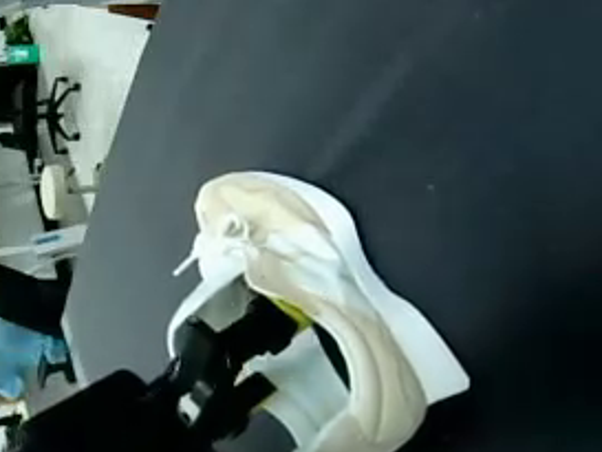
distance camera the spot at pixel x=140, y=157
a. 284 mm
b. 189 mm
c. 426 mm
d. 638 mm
d
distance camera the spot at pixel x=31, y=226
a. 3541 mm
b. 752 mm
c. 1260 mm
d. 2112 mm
a
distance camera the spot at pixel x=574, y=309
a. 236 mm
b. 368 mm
a
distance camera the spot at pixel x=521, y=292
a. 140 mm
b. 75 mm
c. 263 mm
c
